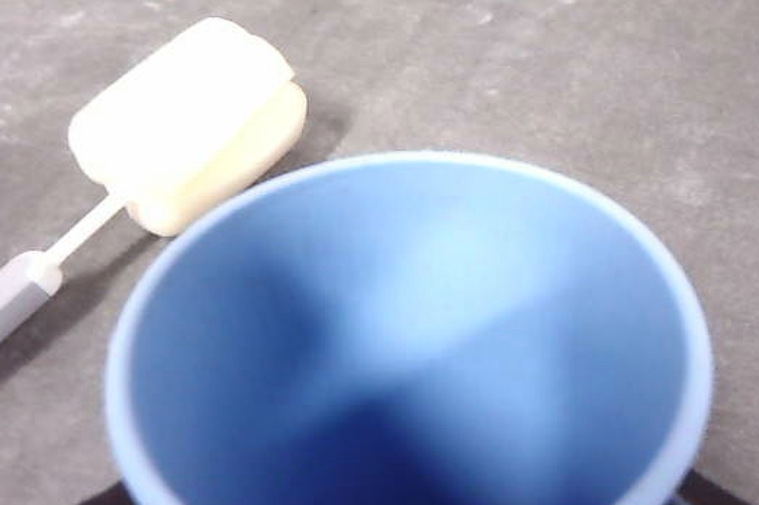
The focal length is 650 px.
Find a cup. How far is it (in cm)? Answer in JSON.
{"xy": [411, 378], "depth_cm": 13.2}
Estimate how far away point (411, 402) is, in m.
0.135
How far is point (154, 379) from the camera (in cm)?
8.6
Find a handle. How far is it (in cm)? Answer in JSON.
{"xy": [7, 298], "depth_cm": 21.9}
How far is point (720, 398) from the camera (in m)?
0.195
